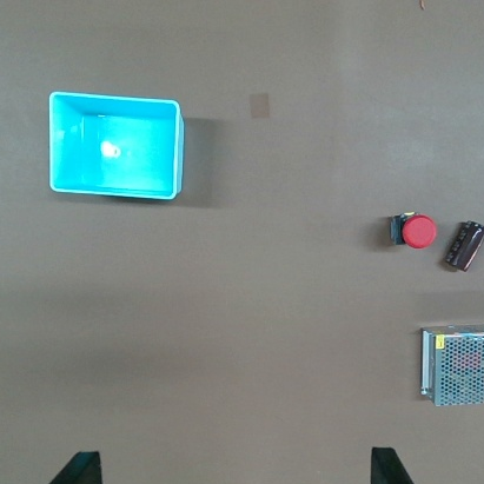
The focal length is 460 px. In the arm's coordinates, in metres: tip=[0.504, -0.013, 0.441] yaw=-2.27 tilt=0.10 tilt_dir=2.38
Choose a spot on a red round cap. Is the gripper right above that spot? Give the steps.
Red round cap: at (419, 230)
Going straight down, the gripper lands at: (261, 271)
Gap right in the picture: about 0.183 m
Gap up in the picture: about 0.056 m
Picture right, in the arm's axes = (cos(yaw), sin(yaw)) = (cos(-2.27), sin(-2.27)) = (-0.644, -0.765)
Picture up, in the arm's axes = (-sin(yaw), cos(yaw)) = (0.765, -0.644)
Move = gap right * picture right + gap up * picture up = 0.183 * (-0.644, -0.765) + 0.056 * (0.765, -0.644) = (-0.075, -0.176) m
Target = tip + move = (0.504, -0.013) + (-0.075, -0.176) = (0.429, -0.189) m
Length of the move = sqrt((-0.075)^2 + (-0.176)^2) = 0.191 m
Lined up (within 0.02 m)? 0.191 >= 0.02, so no
